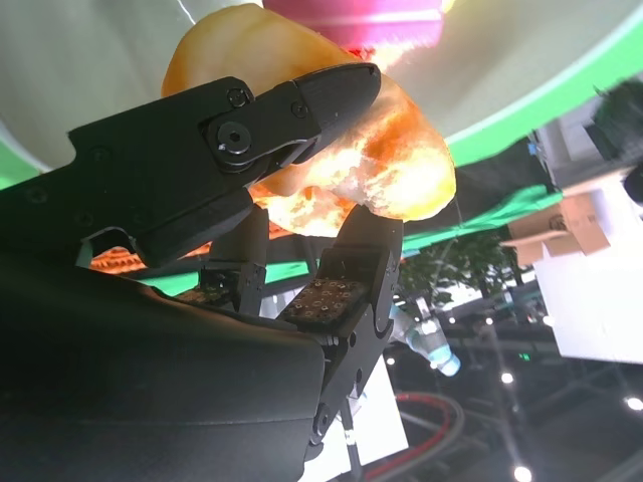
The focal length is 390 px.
(1) Can you estimate how far the point at 164,199 is from the glowing bread seen at 402,160?
Solution: About 7 cm, straight-line.
(2) Can you estimate how far the point at 285,418 is from the point at 606,352?
Solution: About 295 cm, straight-line.
(3) Can you estimate how far the point at 520,82 is from the point at 360,376?
Solution: About 15 cm, straight-line.
(4) Can you estimate how far the point at 299,376 is from the point at 504,142?
Solution: About 68 cm, straight-line.
(5) What's the depth to the point at 299,376?
Solution: Maybe 8 cm.
